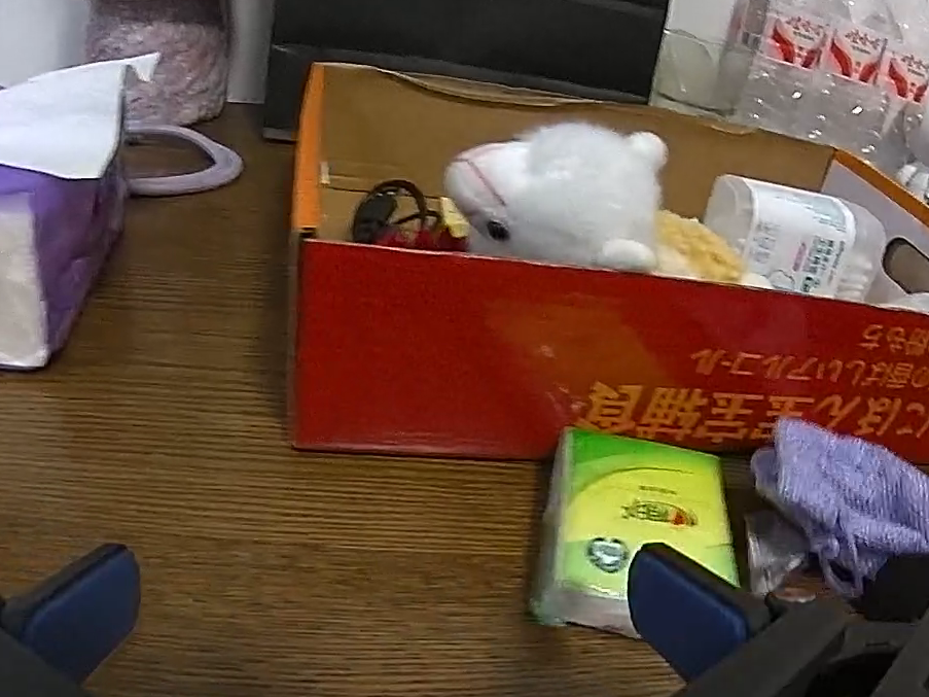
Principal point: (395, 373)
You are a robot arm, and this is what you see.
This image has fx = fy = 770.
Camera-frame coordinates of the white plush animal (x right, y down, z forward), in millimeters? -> [47, -46, 204]
